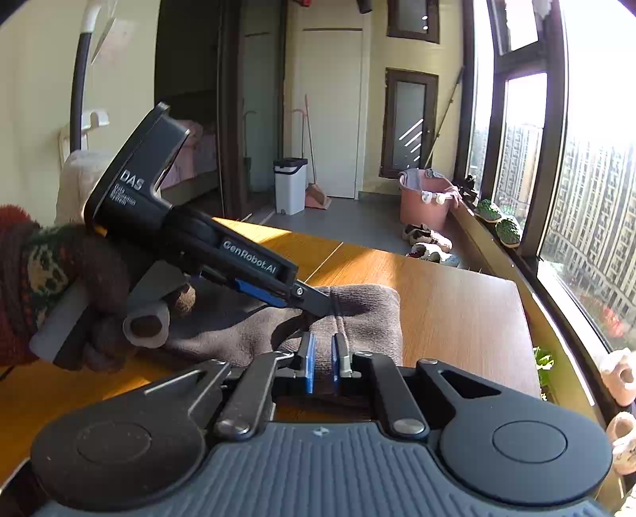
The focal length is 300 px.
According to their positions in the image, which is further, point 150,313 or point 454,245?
point 454,245

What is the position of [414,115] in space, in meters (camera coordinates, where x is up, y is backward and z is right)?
(1.298, -2.170, 0.766)

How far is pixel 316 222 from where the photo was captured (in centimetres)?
201.7

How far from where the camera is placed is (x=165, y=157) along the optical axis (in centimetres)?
15.7

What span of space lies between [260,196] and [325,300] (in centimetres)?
218.1

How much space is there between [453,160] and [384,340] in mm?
2516

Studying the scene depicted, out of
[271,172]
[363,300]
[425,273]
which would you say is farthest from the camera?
[271,172]

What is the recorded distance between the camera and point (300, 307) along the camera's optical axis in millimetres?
220

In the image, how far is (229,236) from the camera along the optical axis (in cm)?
16.2

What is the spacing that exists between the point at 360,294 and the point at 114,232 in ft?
0.612

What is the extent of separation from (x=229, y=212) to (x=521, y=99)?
185.7 centimetres

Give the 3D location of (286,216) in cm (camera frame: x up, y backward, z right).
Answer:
(38.9, -209.1, -25.7)

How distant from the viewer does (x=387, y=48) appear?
1.917 meters

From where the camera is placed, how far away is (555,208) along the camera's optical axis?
942 millimetres

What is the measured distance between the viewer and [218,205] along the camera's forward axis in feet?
6.916

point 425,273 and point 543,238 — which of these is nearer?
point 425,273

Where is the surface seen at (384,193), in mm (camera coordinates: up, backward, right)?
(686, -2550, 544)

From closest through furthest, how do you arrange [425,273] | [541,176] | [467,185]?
[425,273] < [541,176] < [467,185]

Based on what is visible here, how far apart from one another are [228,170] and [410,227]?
116.5 centimetres

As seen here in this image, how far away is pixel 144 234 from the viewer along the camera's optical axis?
0.153 metres

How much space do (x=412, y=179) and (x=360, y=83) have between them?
92.5 cm

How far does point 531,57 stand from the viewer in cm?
82.3

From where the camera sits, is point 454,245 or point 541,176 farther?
point 454,245
